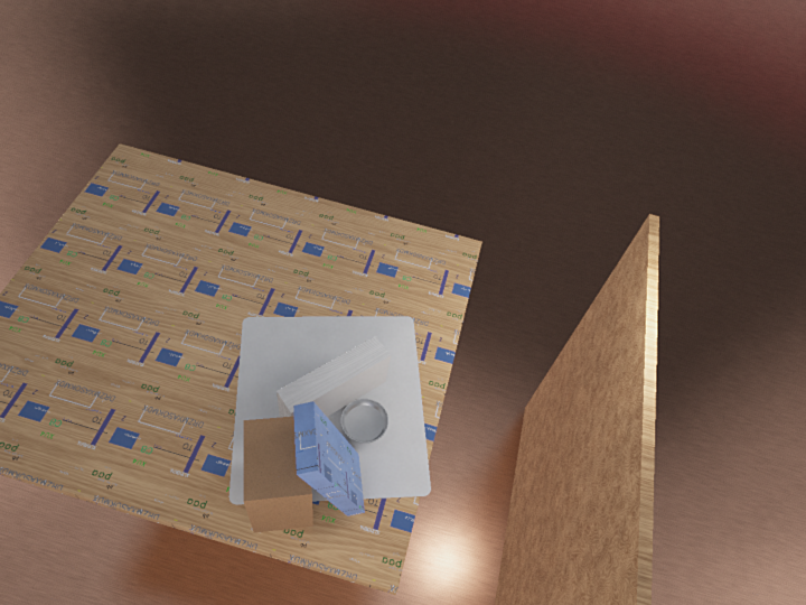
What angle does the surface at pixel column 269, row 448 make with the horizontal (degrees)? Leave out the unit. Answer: 0
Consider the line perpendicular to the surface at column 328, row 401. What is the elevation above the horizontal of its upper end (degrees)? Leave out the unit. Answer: 0
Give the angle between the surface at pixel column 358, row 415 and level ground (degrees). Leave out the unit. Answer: 0
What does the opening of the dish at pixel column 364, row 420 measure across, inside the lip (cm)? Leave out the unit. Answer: 8.4
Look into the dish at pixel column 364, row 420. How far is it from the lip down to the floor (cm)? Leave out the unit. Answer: 1.2
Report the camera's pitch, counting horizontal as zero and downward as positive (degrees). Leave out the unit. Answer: 55
